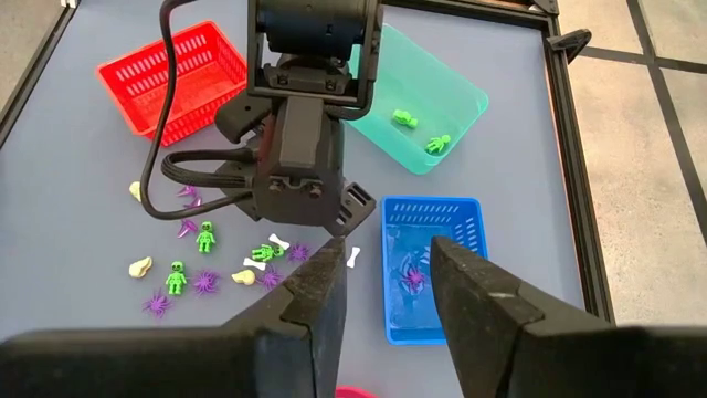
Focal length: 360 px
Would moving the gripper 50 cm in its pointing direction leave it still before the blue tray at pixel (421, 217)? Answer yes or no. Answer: No
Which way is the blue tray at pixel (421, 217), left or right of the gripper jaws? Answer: Right
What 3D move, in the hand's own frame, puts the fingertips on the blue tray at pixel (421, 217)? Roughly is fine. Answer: Right 7 cm, down 12 cm, forward 30 cm
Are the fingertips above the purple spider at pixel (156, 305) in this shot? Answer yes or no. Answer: Yes
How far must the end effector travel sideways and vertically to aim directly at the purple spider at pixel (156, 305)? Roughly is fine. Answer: Left 22 cm, down 18 cm
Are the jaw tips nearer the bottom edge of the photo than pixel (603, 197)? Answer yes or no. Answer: Yes
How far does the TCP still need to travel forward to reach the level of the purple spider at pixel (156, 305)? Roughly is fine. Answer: 22 cm
